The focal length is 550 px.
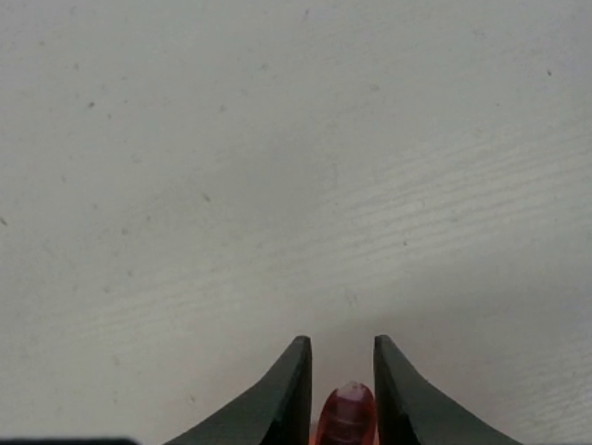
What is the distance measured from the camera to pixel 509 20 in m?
0.23

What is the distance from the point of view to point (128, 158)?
27.1 centimetres

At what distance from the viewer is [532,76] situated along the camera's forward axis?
22.8 cm

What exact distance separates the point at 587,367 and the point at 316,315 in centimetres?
11.7

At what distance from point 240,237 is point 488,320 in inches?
4.55

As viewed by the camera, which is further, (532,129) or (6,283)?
(6,283)

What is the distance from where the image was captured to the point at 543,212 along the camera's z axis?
0.728 feet

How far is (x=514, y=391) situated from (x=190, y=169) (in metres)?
0.17

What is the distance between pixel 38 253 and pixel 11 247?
15 mm

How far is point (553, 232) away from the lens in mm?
220

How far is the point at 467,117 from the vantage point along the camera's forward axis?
0.764 ft

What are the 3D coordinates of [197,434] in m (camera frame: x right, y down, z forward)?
(-0.016, 0.033, 0.085)

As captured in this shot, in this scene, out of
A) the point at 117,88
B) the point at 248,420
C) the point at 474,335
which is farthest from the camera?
the point at 117,88

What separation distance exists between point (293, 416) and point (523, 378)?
15.1 cm

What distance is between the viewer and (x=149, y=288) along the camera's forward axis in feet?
0.86

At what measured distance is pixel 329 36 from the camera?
25.1cm

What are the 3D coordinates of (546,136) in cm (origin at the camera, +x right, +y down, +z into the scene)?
(10.5, -3.6, 22.4)

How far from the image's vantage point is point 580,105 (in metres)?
0.22

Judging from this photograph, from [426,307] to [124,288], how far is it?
14.2 centimetres

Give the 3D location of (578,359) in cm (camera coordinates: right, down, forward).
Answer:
(11.7, 5.6, 21.3)

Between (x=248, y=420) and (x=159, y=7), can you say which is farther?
(x=159, y=7)

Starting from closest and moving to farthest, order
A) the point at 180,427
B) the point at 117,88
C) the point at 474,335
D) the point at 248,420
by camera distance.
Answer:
the point at 248,420, the point at 474,335, the point at 180,427, the point at 117,88

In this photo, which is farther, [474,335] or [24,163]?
[24,163]
